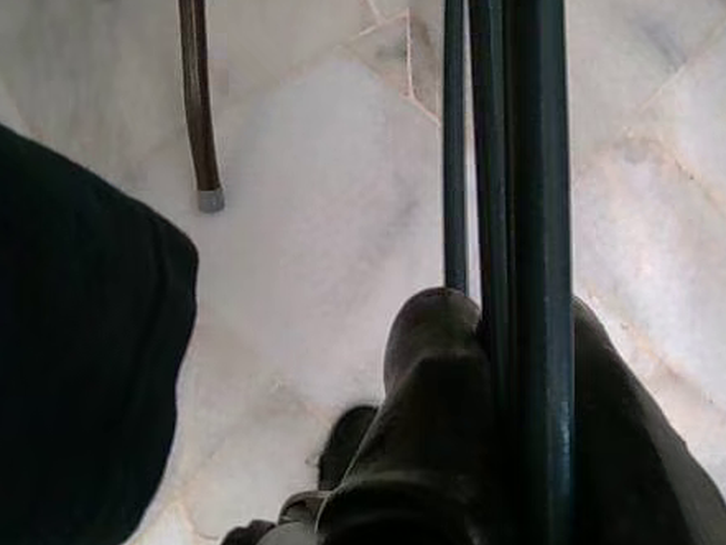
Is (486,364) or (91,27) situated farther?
(91,27)

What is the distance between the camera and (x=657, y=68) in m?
0.638

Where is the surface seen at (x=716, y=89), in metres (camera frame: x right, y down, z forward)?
(0.347, -0.179, 0.634)

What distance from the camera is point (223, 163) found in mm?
647

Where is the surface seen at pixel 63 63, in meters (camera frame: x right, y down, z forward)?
(-0.298, -0.208, 0.665)

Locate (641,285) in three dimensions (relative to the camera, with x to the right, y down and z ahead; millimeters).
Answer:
(263, 13, 618)

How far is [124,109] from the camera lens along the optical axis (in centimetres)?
65.6

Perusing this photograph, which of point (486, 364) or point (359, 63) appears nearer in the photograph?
point (486, 364)

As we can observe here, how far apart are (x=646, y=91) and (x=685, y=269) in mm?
178

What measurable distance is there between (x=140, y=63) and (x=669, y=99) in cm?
52.1

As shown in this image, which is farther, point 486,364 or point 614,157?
point 614,157

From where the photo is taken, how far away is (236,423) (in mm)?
621

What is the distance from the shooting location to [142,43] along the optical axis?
0.663m

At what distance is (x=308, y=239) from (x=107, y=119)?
232 mm

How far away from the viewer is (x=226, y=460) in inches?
24.32

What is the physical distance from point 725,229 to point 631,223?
0.090 m

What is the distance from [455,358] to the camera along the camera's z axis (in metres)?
0.073

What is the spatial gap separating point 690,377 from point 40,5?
73.2 cm

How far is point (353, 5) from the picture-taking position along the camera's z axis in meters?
0.654

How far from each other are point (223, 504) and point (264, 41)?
0.443 metres

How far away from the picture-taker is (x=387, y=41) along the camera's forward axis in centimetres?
65.0
